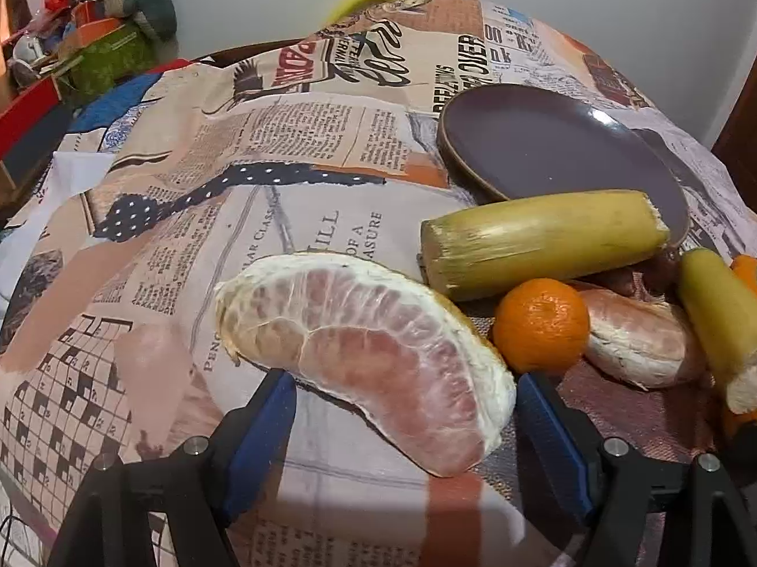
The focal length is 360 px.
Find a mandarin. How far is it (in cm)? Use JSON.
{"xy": [540, 326], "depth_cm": 11.5}
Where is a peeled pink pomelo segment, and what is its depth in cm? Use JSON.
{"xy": [361, 337], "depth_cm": 11.1}
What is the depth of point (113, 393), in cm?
10.4
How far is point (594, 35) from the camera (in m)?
1.186
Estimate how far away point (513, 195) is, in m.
0.185
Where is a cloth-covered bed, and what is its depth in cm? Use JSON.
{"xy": [292, 153], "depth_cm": 19.6}
